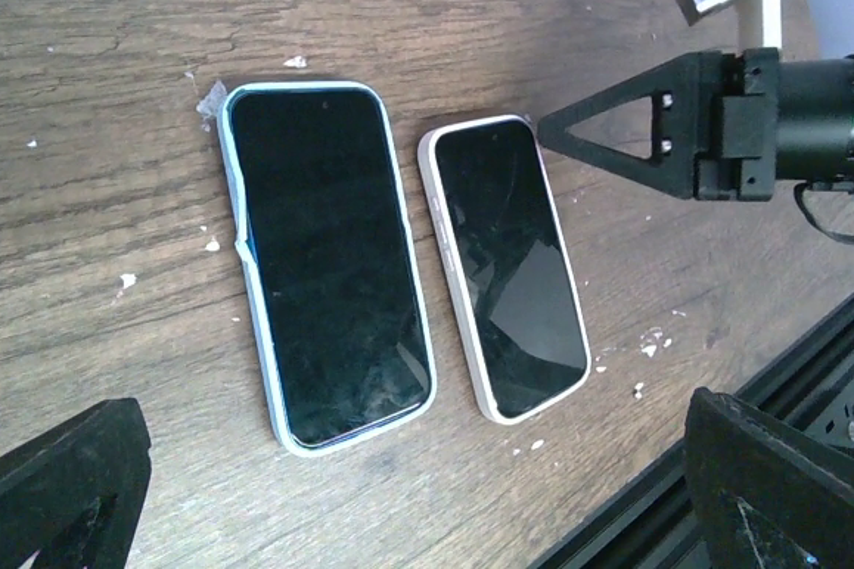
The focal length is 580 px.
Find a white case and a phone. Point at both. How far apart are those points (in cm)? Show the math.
White case: at (233, 171), depth ≈ 22.3 cm
Phone: at (314, 186), depth ≈ 24.2 cm
Offset across the image ≈ 2.9 cm
Depth offset = 24.2 - 22.3 = 1.9 cm
Straight-line distance = √(offset across the image² + depth offset²) = √(2.9² + 1.9²) = 3.5 cm
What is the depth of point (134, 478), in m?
0.091
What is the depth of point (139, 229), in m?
0.214
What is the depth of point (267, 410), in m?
0.232
